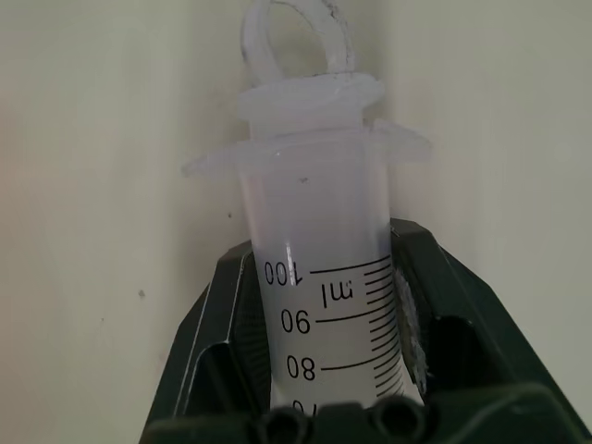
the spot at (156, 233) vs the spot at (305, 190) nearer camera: the spot at (305, 190)
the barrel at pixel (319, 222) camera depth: 7.6 cm
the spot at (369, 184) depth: 7.9 cm
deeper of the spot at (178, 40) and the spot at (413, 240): the spot at (178, 40)
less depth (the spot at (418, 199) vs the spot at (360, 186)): the spot at (360, 186)
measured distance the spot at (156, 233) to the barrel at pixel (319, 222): 6.1 cm
